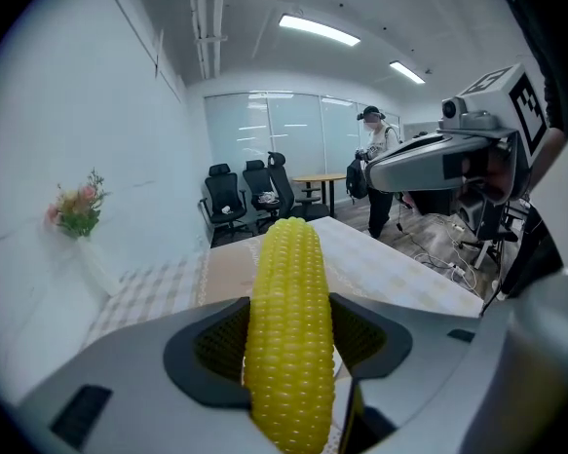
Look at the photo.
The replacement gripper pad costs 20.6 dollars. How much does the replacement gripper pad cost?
20.6 dollars
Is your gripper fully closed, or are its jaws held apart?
Its jaws are held partly open around an object.
From where this photo was taken, how far away is the corn cob at (288, 335)?
Approximately 0.06 metres.
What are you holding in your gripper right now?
A yellow corn cob
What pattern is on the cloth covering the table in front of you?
A checkered pattern
